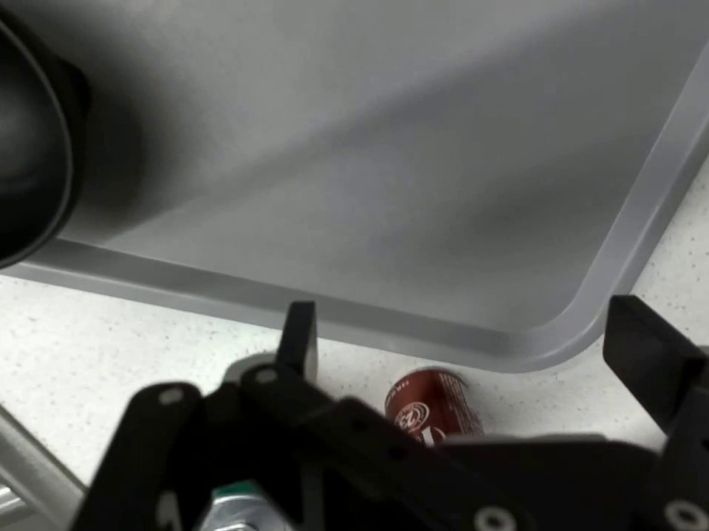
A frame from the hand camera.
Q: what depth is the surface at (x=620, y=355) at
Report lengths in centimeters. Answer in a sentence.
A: The camera sees the surface at (x=620, y=355) at a depth of 15.0 cm.
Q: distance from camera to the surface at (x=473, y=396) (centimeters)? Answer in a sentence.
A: The range from the camera to the surface at (x=473, y=396) is 36.2 cm.
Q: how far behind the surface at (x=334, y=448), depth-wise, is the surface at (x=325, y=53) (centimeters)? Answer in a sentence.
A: The camera's distance to the surface at (x=325, y=53) is greater than its distance to the surface at (x=334, y=448) by 16.9 cm.
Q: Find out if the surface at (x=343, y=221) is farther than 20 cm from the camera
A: yes
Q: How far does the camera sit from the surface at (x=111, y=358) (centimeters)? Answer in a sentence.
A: The range from the camera to the surface at (x=111, y=358) is 33.3 cm.
